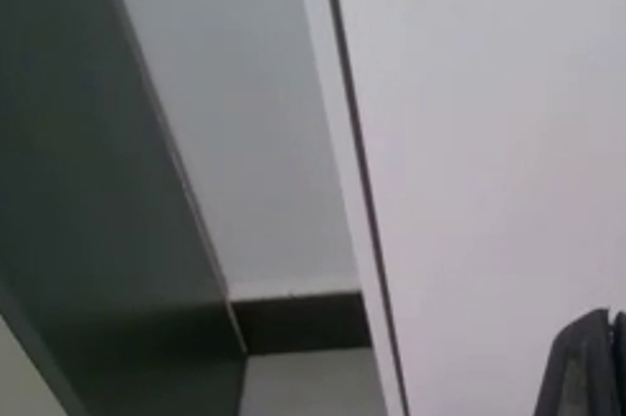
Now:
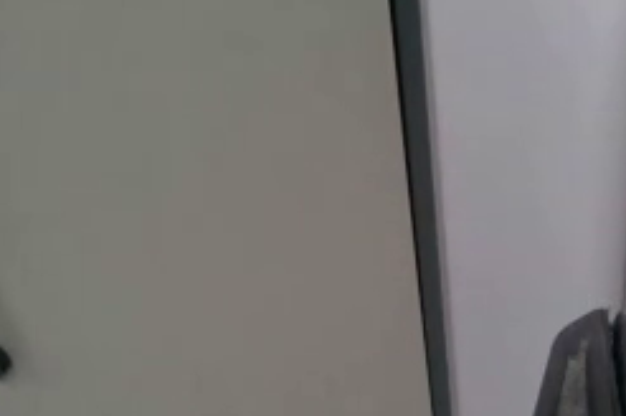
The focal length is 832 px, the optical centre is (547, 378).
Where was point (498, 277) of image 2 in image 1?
[215, 124]
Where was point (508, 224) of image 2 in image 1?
[218, 60]
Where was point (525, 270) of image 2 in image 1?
[248, 118]
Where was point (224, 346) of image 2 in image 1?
out of view
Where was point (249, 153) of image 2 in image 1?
out of view
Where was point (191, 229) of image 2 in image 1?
out of view
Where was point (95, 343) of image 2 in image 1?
out of view
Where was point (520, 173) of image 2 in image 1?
out of view
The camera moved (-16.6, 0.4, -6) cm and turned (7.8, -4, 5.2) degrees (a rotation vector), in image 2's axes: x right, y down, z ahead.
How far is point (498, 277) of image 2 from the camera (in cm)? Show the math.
In image 1: (215, 124)
Lens distortion: small
With the camera's turn undone = (215, 124) rotated by (-7.8, 4, -5.2) degrees = (274, 275)
Shift in x = 274 − 498 = -224 px
Pixels from centre = 274 − 547 = -273 px
Depth = (focal length × move right − pixels from centre × move ahead) / shift = (832 × (-16.6) − (-273) × (-6)) / (-224) = (-13811.2 − 1638) / (-224) = -15449.2 / (-224) = 69.0 cm
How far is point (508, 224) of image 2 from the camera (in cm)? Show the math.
In image 1: (218, 60)
Lens distortion: small
With the camera's turn undone = (218, 60) rotated by (-7.8, 4, -5.2) degrees = (274, 216)
Shift in x = 274 − 508 = -234 px
Pixels from centre = 274 − 547 = -273 px
Depth = (focal length × move right − pixels from centre × move ahead) / shift = (832 × (-16.6) − (-273) × (-6)) / (-234) = (-13811.2 − 1638) / (-234) = -15449.2 / (-234) = 66.0 cm
